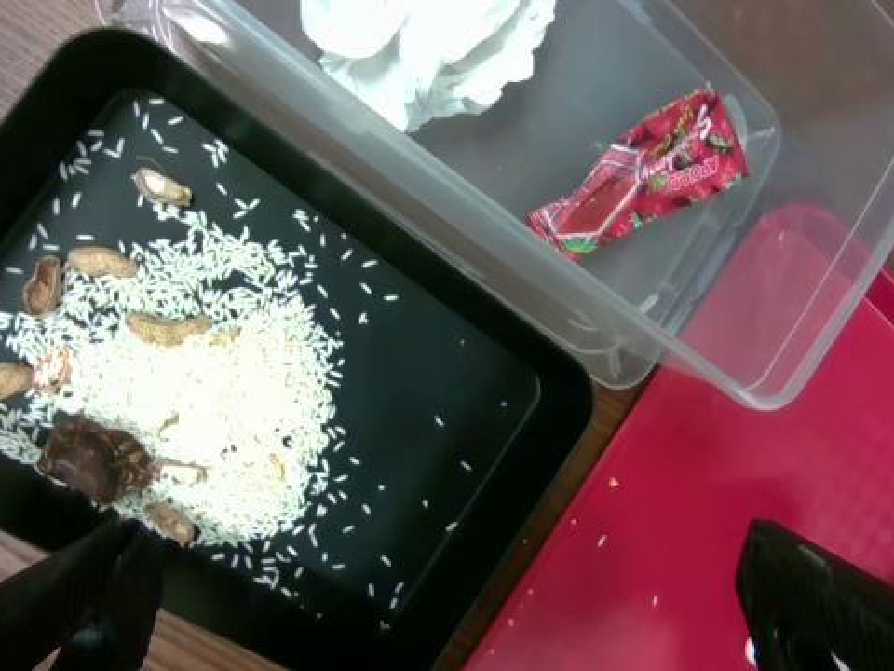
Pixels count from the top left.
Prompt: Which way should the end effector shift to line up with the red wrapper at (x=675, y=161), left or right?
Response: Right

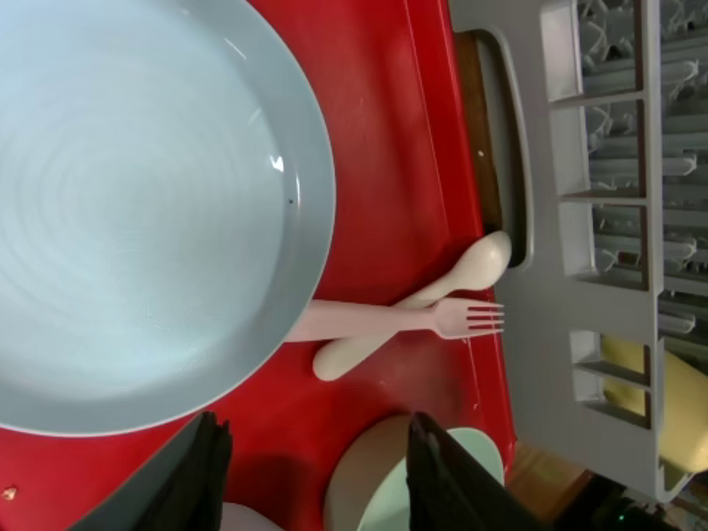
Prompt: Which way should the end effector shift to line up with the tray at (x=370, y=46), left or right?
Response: Right

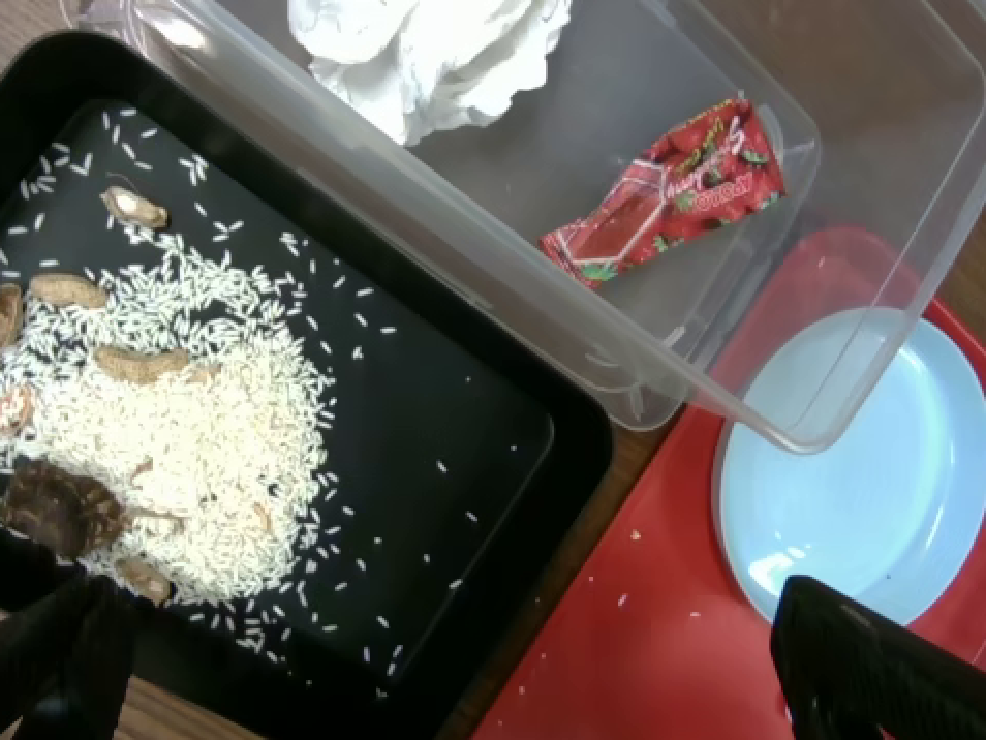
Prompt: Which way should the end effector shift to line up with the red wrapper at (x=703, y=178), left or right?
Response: Right

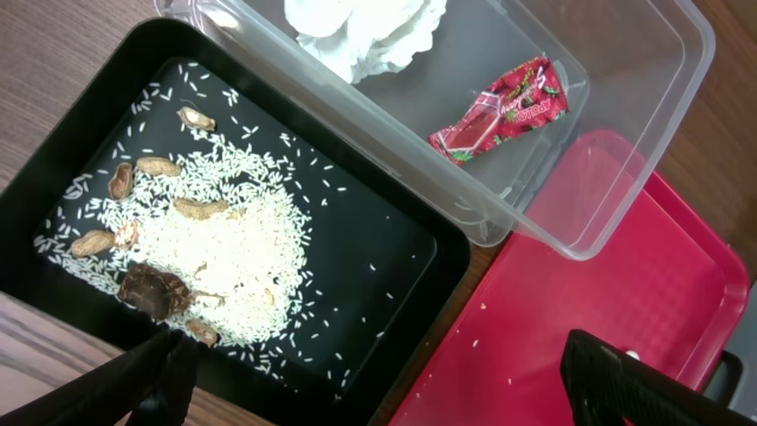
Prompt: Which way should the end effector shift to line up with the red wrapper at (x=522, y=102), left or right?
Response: Right

